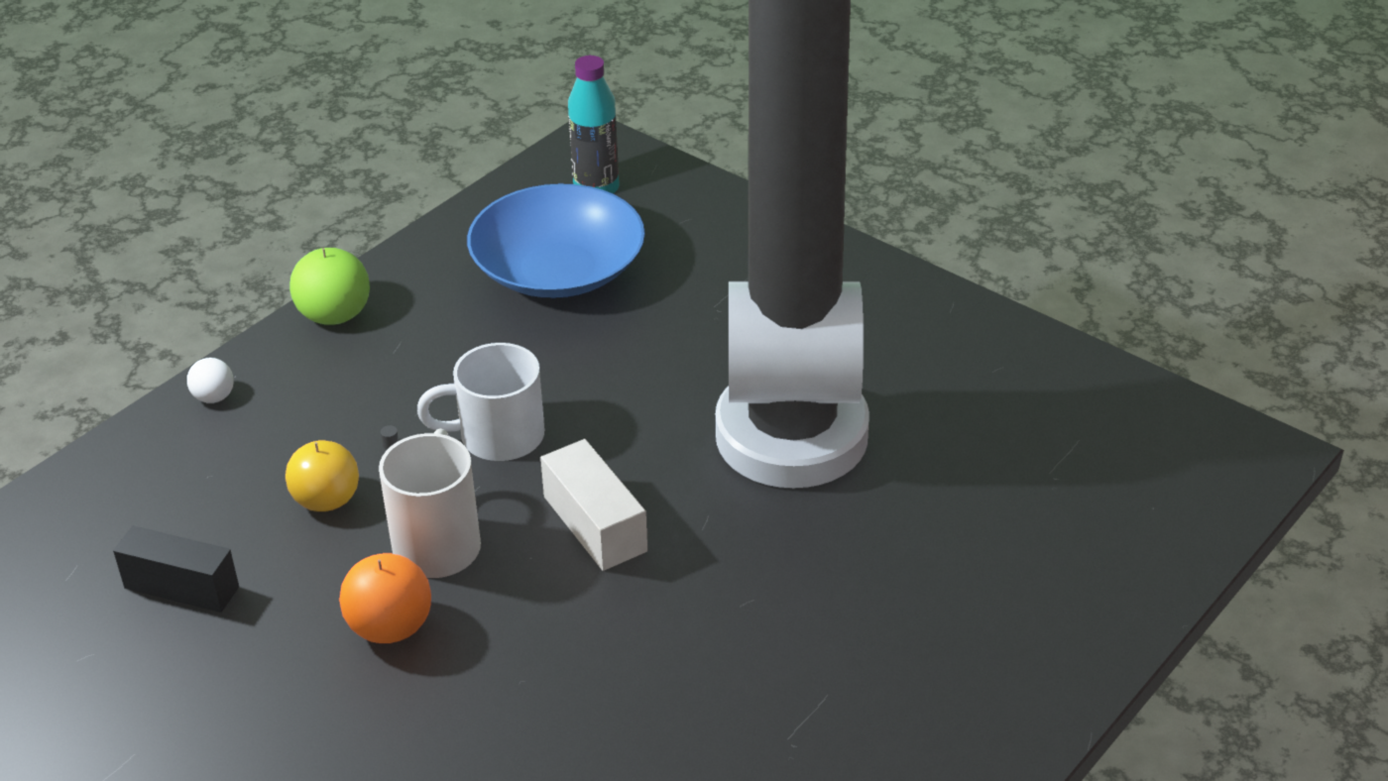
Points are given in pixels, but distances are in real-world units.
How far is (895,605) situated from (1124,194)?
5.901 ft

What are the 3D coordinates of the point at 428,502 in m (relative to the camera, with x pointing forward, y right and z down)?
(1.634, -0.221, 0.094)

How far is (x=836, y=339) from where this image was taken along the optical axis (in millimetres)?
1692

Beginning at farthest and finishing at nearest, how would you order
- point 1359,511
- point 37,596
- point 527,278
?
point 1359,511 → point 527,278 → point 37,596

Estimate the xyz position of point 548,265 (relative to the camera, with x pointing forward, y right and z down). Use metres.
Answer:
(2.021, -0.150, -0.130)

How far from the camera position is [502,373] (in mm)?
1833

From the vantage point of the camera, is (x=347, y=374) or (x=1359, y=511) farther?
(x=1359, y=511)

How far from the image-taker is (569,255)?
2034 millimetres

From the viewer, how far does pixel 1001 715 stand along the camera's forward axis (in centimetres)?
157.0

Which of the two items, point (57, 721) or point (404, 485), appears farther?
point (404, 485)

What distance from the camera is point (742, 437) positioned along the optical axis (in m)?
1.772

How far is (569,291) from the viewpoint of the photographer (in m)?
1.938

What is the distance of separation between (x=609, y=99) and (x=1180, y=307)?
4.372ft

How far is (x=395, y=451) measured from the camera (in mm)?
1677

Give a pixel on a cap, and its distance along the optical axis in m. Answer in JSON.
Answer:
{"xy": [389, 436], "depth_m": 1.806}

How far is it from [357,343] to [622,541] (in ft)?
1.340

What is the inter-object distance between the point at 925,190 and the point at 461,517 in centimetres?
180.5

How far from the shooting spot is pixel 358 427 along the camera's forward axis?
6.042 ft
